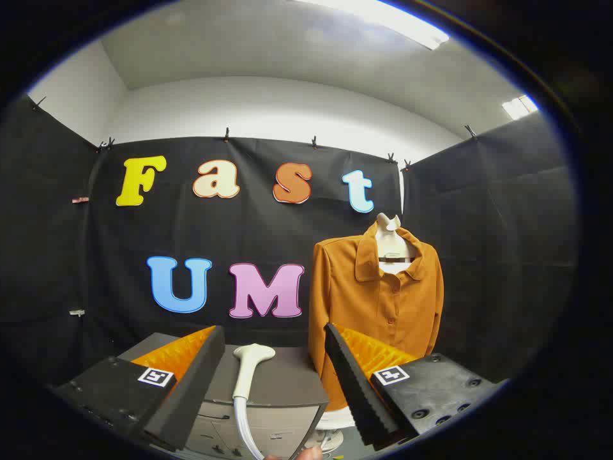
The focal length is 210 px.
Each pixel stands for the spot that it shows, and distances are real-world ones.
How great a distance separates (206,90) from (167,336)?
1705mm

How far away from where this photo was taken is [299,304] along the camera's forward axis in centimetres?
99.1

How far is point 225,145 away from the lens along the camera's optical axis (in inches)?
39.65

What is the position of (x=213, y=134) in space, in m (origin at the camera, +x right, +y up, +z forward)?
(-0.516, 0.652, 1.014)

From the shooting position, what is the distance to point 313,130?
1232 mm

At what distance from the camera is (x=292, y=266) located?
1.01 metres

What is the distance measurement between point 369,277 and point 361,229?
71.2 cm

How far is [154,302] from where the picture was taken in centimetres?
76.3

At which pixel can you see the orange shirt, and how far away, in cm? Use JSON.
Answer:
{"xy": [373, 306], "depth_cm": 48.7}

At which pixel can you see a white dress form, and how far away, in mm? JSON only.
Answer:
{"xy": [391, 239], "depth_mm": 558}

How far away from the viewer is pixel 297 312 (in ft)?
3.22

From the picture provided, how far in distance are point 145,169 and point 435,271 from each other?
1385 mm

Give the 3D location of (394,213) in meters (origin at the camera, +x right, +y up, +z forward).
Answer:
(0.591, 0.132, 1.313)

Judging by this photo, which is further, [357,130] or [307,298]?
[357,130]

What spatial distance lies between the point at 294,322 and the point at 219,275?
467 millimetres

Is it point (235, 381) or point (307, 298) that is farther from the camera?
point (307, 298)

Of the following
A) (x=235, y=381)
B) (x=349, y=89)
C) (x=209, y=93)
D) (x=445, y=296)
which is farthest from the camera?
(x=349, y=89)

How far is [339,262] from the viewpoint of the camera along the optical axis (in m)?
0.51

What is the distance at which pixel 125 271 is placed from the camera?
0.72 m

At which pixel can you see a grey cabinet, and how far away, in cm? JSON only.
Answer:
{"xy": [284, 383], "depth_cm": 37.3}
